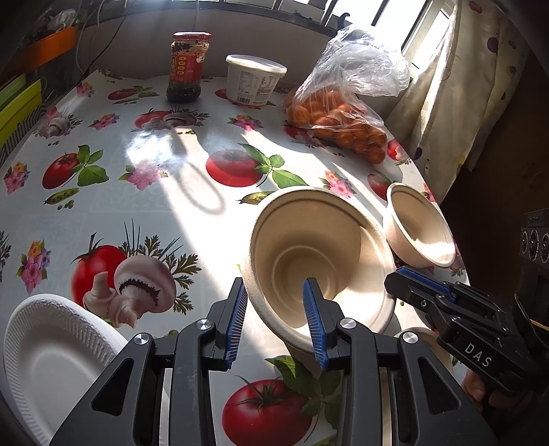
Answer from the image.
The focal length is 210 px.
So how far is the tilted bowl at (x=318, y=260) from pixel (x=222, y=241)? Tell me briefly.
approx 0.089 meters
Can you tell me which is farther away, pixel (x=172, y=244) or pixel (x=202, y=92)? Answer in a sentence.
I'd go with pixel (x=202, y=92).
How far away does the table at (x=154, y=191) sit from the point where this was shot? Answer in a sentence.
I'd estimate 0.189 meters.
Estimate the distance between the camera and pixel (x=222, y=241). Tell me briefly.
About 0.183 meters from the camera.
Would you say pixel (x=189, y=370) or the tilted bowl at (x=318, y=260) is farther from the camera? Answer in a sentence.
The tilted bowl at (x=318, y=260) is further away.
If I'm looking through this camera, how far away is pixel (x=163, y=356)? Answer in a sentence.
Its depth is about 0.062 meters.
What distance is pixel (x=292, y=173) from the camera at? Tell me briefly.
Roughly 0.266 meters from the viewpoint.
